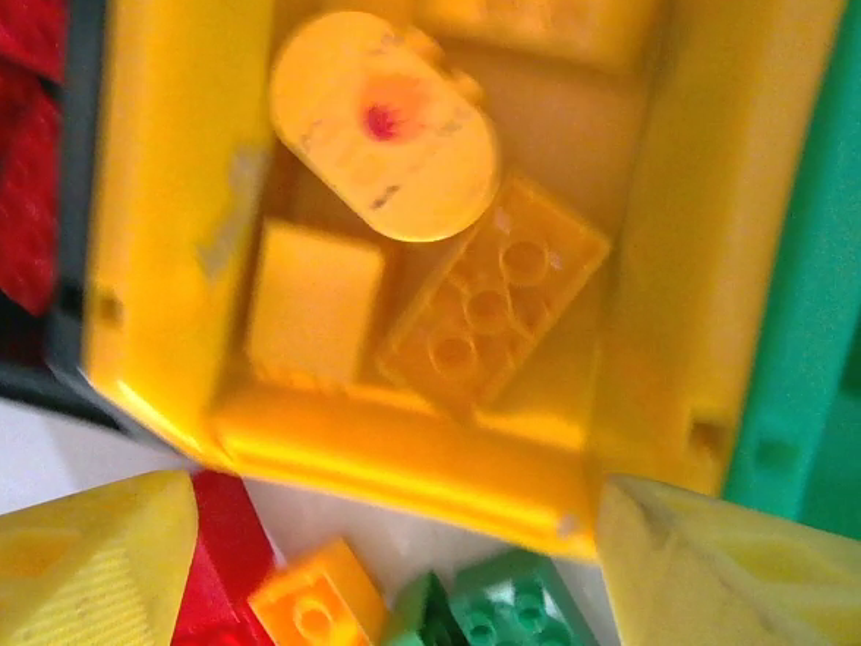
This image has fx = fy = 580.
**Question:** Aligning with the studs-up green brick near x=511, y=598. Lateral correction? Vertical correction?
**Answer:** right 0.035 m, down 0.085 m

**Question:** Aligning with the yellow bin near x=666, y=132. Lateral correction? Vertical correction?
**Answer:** right 0.060 m, up 0.047 m

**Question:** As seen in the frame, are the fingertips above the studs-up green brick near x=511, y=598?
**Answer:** yes

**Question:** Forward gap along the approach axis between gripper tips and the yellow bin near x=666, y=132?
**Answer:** roughly 0.063 m

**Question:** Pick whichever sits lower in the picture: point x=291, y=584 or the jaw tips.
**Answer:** point x=291, y=584

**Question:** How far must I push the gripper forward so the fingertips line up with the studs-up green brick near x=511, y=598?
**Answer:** roughly 0.043 m

